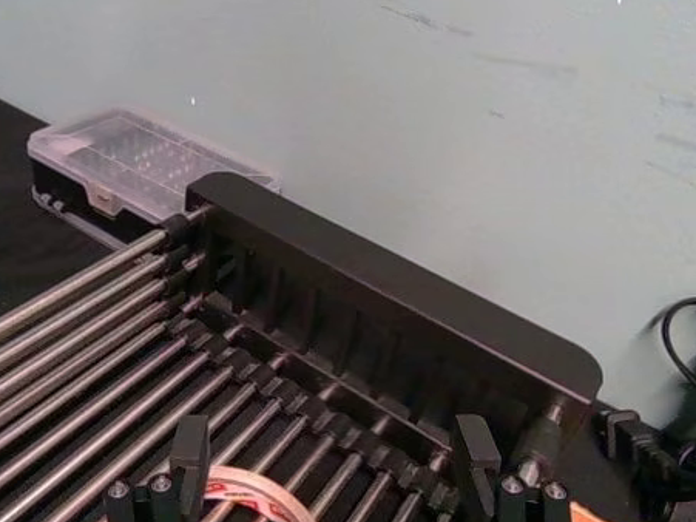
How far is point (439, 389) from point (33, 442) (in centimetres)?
18.9

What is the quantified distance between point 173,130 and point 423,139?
0.200 metres

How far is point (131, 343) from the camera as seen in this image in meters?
0.316

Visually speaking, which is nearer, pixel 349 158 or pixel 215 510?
pixel 215 510

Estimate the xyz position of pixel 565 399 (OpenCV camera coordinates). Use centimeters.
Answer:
(8.5, 5.4, 24.5)

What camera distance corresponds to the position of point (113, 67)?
1.508 feet

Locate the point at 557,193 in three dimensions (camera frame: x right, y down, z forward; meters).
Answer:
(0.110, -0.035, 0.326)

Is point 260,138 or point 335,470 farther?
point 260,138

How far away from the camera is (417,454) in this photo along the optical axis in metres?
0.301

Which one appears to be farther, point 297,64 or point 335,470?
point 297,64

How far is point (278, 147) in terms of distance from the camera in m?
0.411

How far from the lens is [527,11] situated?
0.961 ft

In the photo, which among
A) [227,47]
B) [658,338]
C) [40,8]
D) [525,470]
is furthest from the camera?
[40,8]

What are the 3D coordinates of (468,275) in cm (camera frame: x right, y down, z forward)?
(7.3, 0.9, 37.8)

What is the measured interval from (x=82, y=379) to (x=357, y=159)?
20.4cm

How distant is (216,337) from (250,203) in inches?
3.07

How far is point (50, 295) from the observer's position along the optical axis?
0.248 metres

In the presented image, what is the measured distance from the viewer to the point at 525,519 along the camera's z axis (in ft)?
0.507

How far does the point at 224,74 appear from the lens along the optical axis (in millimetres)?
406

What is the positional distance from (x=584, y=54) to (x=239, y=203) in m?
0.181

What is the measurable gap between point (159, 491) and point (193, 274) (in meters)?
0.196

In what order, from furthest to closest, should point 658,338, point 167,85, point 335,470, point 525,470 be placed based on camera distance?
1. point 167,85
2. point 658,338
3. point 335,470
4. point 525,470

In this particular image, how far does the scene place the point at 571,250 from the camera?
0.336m
